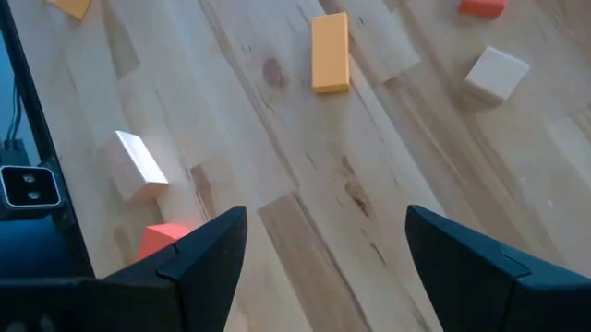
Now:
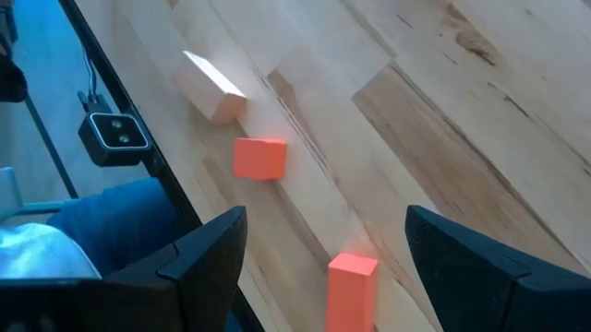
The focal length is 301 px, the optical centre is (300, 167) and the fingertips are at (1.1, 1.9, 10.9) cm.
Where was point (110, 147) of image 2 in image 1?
[14, 205]
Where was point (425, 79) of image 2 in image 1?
[317, 212]
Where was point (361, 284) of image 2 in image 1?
out of view
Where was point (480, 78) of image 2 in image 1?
[357, 224]
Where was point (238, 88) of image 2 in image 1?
[162, 172]
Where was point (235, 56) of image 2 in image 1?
[166, 143]
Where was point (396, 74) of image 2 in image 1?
[297, 201]
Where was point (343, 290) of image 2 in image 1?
out of view
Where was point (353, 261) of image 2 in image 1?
out of view
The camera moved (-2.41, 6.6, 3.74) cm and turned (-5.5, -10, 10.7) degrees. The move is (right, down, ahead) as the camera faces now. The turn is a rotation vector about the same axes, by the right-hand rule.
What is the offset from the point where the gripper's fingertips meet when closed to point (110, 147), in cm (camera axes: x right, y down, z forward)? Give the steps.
Same point in image 1: (14, 205)
Lens distortion: small
With the camera's turn undone = (14, 205) rotated by (5.5, 10, -10.7) degrees = (111, 214)
Parallax in y = 214 − 147 = 67 px
Pixels from centre = 214 − 167 = 47 px
Depth = (focal length × move down − pixels from centre × move ahead) / parallax = (301 × 6.6 − 47 × 3.74) / 67 = (1986.6 − 175.78) / 67 = 1810.82 / 67 = 27.0 cm
Right of the camera ≈ -17.3 cm
Down from the camera ≈ -1.8 cm
From the fingertips = (right, down, depth) − fingertips = (-17.3, -1.8, 27.0) − (1.1, 1.9, 10.9) = (-18.4, -3.7, 16.1) cm
If I closed now, would that point be between the fingertips? no
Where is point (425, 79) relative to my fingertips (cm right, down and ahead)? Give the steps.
Same point in image 1: (317, 212)
Lens distortion: small
With the camera's turn undone = (317, 212) rotated by (5.5, 10, -10.7) degrees = (376, 175)
Parallax in y = 175 − 79 = 96 px
Pixels from centre = 175 − 167 = 8 px
Depth = (focal length × move down − pixels from centre × move ahead) / parallax = (301 × 6.6 − 8 × 3.74) / 96 = (1986.6 − 29.92) / 96 = 1956.68 / 96 = 20.4 cm
Right of the camera = (x − centre x) × depth / focal length = (425 − 300) × 20.4 / 301 = 8.5 cm
Down from the camera = (y − centre y) × depth / focal length = (79 − 167) × 20.4 / 301 = -6.0 cm
From the fingertips = (right, down, depth) − fingertips = (8.5, -6.0, 20.4) − (1.1, 1.9, 10.9) = (7.4, -7.9, 9.5) cm
If I closed now, would that point be between the fingertips? no
